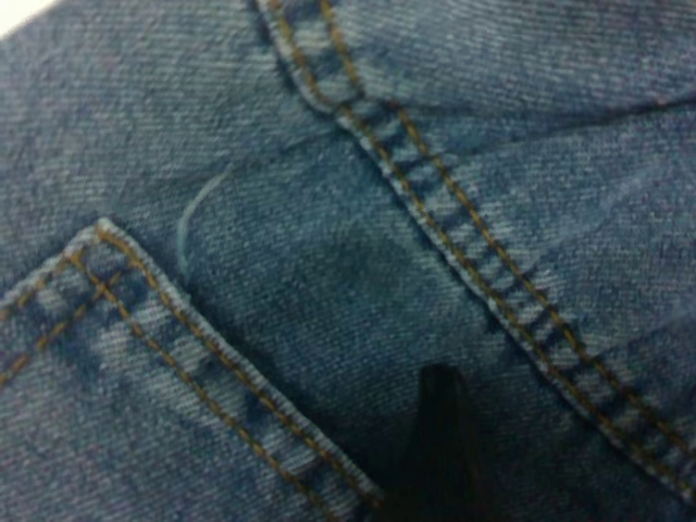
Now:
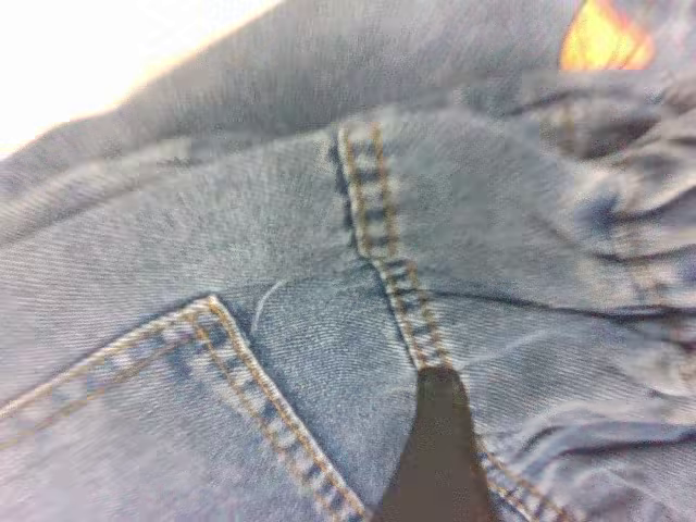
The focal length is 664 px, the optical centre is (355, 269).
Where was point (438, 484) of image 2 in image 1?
on the gripper
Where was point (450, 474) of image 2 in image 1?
on the gripper
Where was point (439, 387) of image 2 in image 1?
on the gripper
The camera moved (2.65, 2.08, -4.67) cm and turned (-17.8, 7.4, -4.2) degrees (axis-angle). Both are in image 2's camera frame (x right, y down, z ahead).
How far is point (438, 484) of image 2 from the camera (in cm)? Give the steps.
In image 1: it moves with the camera, so can't triangulate
Estimated depth ≈ 8.7 cm
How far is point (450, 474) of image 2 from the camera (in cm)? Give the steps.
In image 1: it moves with the camera, so can't triangulate
Estimated depth ≈ 9.0 cm
